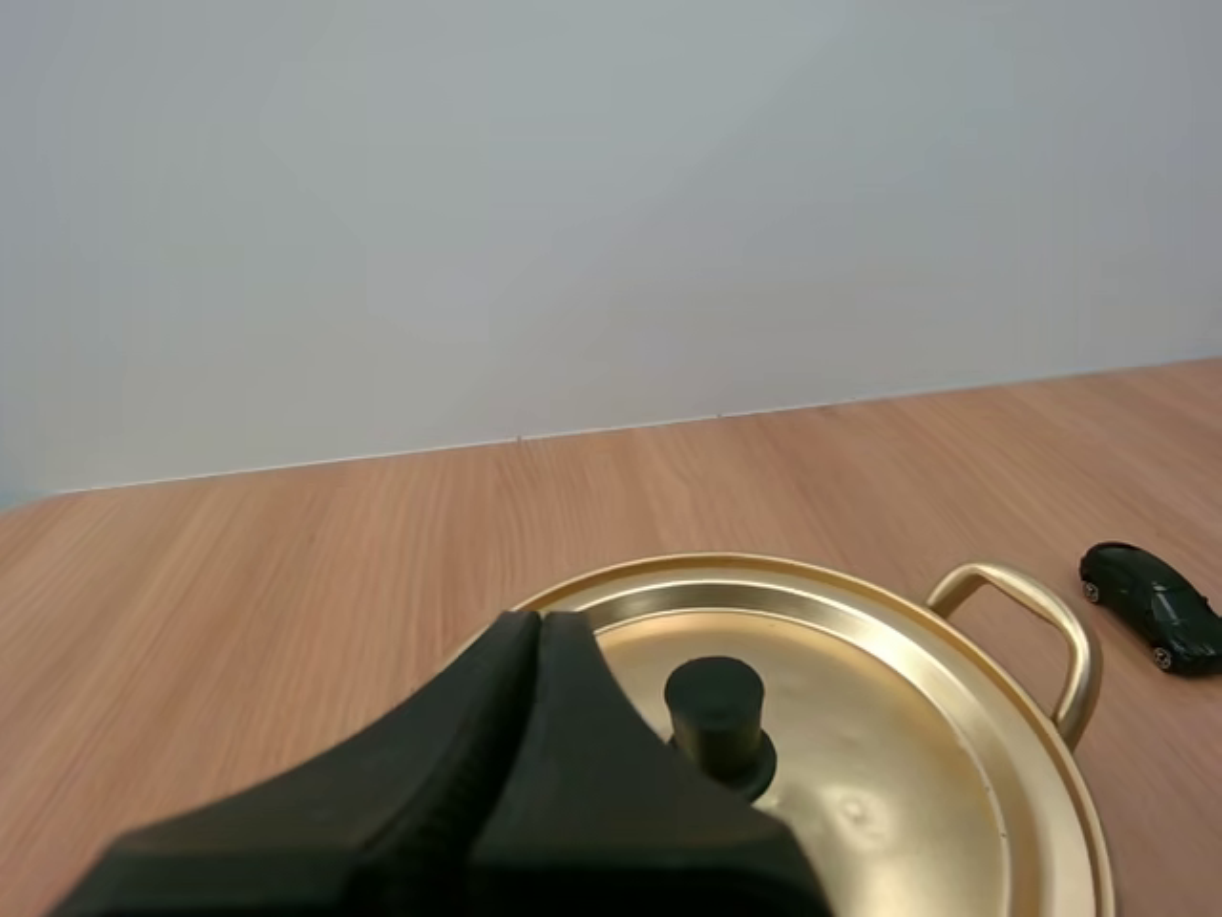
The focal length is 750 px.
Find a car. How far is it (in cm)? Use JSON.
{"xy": [1154, 604], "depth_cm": 29.5}
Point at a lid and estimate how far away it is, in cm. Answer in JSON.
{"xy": [879, 763], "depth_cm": 19.5}
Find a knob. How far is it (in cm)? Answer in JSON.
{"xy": [716, 711], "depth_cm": 17.1}
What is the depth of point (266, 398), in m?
0.463
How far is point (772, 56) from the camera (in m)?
0.405
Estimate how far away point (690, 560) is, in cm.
25.0
